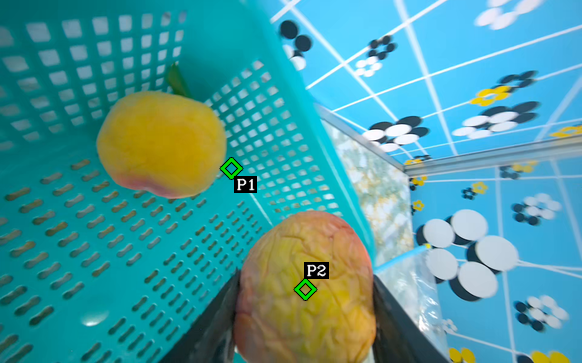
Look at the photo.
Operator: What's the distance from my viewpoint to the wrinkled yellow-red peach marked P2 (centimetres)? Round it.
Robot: 7
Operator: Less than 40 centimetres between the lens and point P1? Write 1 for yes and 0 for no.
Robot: 1
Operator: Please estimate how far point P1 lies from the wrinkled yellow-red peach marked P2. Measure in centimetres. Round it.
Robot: 18
